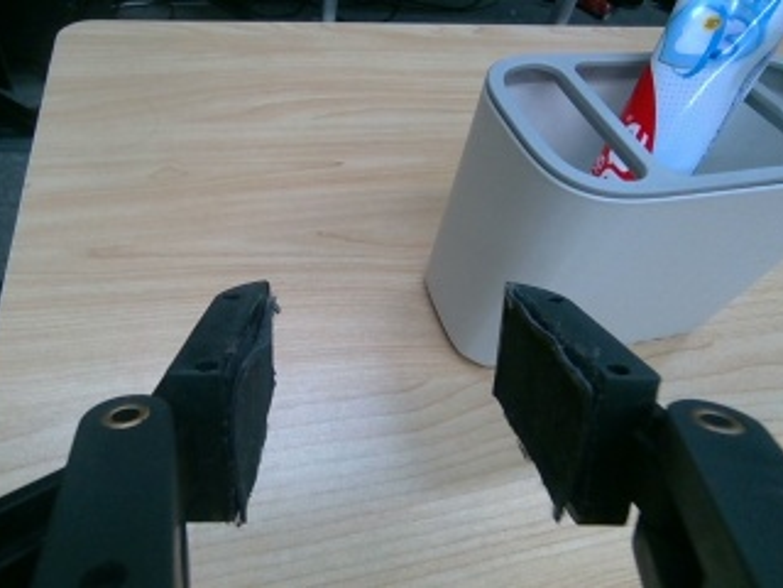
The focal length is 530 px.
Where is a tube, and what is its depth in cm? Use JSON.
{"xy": [703, 74], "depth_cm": 18.7}
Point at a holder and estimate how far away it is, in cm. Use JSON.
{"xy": [600, 233], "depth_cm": 17.0}
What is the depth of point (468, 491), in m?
0.212
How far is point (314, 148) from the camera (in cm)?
33.2
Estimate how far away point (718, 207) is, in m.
0.171
